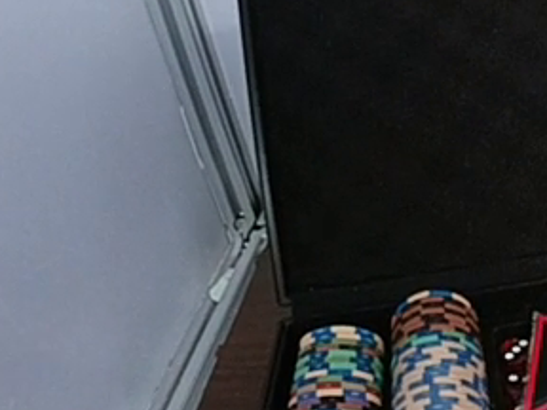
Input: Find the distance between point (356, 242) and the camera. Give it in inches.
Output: 12.2 inches.
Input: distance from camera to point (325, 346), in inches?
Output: 10.4 inches.
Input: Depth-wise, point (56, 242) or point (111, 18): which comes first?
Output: Point (56, 242).
